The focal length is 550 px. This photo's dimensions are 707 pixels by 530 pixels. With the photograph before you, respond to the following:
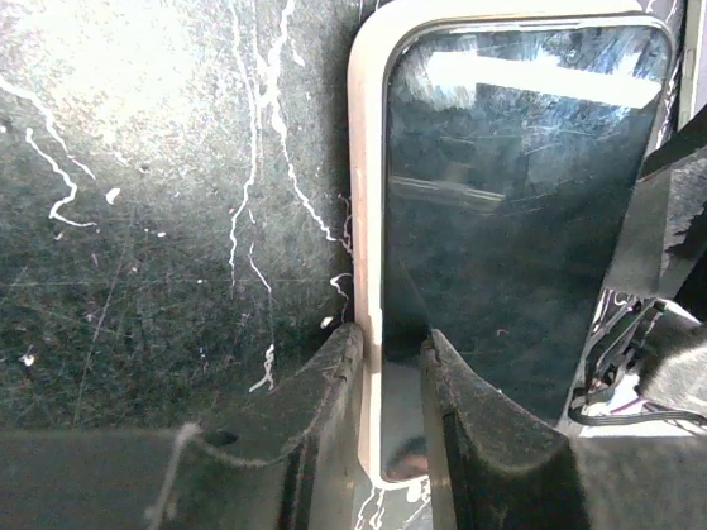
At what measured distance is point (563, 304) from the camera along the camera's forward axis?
0.165 m

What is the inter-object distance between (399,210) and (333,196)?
15 mm

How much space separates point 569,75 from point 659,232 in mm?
80

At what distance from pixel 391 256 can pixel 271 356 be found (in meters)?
0.037

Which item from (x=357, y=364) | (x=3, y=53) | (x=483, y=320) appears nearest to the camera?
(x=3, y=53)

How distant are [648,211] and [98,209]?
15.7cm

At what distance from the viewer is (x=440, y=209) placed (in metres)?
0.128

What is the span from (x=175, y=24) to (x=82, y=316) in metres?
0.049

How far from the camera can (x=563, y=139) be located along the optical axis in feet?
0.432

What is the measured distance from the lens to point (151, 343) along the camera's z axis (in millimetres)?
106

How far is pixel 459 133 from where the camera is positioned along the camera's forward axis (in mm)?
119

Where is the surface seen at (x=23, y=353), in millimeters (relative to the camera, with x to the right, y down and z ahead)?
(-51, 14, 89)

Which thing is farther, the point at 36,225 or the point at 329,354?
the point at 329,354

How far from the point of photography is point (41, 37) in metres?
0.074

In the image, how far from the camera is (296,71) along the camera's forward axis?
0.104 metres

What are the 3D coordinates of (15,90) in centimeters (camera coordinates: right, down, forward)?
(-4.4, -2.3, 7.5)

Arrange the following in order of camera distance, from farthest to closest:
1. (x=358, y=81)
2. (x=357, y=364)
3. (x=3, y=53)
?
(x=357, y=364) → (x=358, y=81) → (x=3, y=53)

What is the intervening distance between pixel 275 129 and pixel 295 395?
1.95 inches

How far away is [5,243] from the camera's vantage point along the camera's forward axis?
8.1 cm

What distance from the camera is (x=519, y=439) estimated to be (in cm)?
7.4

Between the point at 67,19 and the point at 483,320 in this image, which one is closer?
the point at 67,19

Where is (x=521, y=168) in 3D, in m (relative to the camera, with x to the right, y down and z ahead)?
(0.041, -0.024, 0.132)

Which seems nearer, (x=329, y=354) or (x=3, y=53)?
(x=3, y=53)
